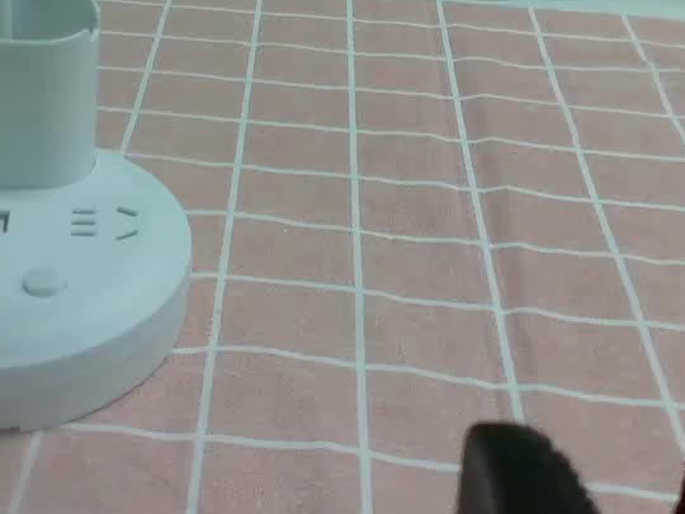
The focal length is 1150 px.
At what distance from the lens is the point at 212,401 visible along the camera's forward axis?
348 millimetres

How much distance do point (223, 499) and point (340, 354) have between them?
0.238ft

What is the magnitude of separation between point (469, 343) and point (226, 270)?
86 millimetres

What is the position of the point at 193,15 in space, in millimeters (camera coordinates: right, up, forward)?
(-74, 121, 567)

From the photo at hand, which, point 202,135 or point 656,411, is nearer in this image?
point 656,411

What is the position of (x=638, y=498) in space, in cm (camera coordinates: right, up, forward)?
(8.2, -6.8, 34.2)

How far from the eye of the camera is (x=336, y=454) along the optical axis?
339mm

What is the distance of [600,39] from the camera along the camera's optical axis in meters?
0.591

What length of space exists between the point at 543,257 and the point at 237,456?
0.154 m

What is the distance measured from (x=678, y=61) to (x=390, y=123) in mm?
164

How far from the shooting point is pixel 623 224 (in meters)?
0.456

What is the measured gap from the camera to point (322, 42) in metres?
0.557

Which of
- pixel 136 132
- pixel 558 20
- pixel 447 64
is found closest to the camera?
pixel 136 132

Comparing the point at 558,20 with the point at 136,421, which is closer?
the point at 136,421

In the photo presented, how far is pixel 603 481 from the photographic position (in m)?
0.345

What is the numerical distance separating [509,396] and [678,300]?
0.288ft

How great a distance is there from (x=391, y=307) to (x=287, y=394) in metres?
0.058

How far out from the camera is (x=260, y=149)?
47.0 centimetres

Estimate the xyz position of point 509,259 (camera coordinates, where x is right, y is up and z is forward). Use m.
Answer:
(0.060, -0.001, 0.428)

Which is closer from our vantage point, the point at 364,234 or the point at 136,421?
the point at 136,421

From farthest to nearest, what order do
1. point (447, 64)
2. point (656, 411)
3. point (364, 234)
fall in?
point (447, 64)
point (364, 234)
point (656, 411)

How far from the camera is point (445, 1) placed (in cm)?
61.2

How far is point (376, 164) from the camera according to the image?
1.544ft
